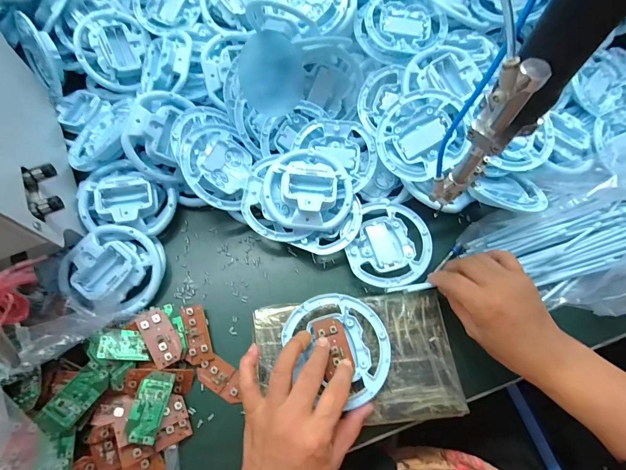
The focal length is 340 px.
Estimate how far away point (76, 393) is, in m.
0.31
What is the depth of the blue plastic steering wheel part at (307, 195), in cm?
39.9
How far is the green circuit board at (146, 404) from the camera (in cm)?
32.1
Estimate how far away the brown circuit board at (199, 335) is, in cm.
36.6
